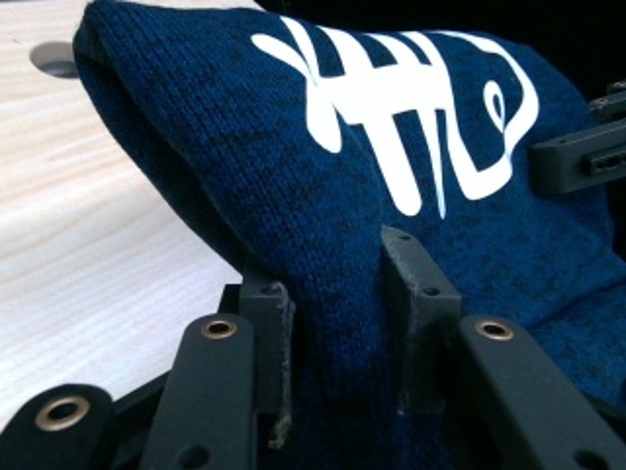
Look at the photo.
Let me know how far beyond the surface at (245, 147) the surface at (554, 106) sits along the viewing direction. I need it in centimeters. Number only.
11.2
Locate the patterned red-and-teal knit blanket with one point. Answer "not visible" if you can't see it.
not visible
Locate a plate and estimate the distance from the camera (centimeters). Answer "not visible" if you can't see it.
not visible
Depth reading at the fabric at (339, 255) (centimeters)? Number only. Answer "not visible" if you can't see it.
8.6
